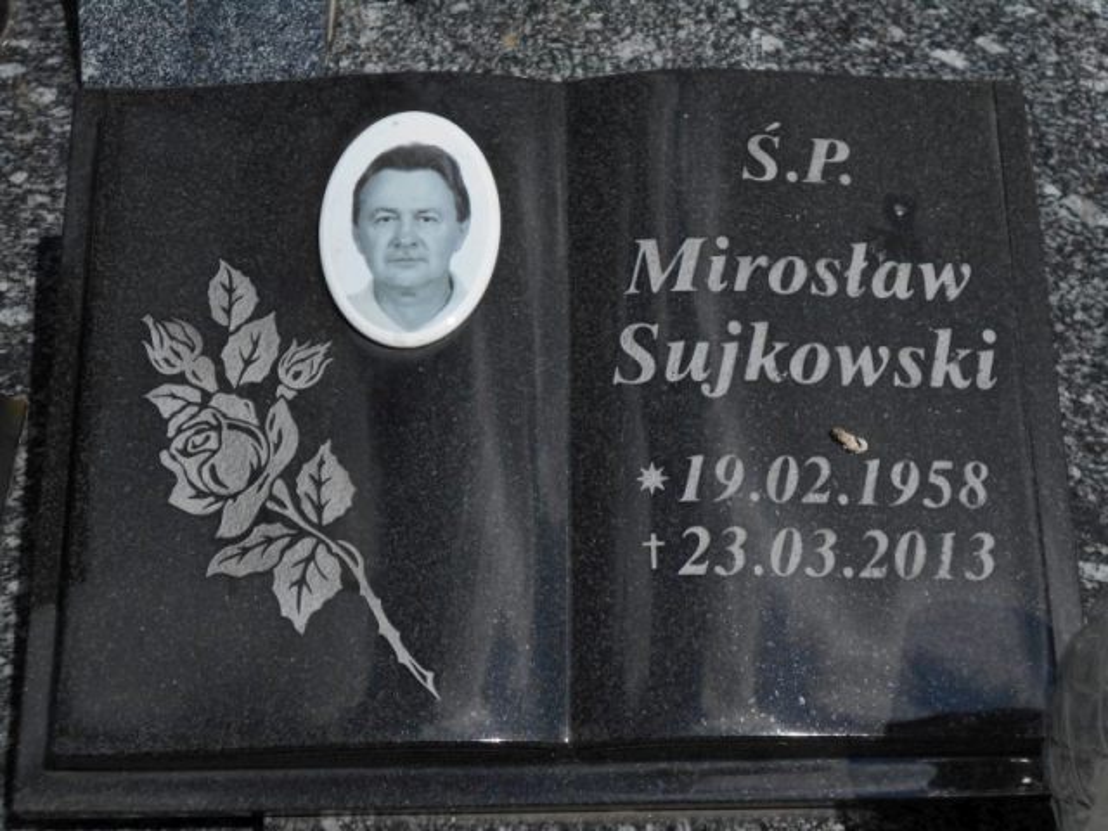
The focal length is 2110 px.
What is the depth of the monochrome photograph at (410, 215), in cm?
117.0
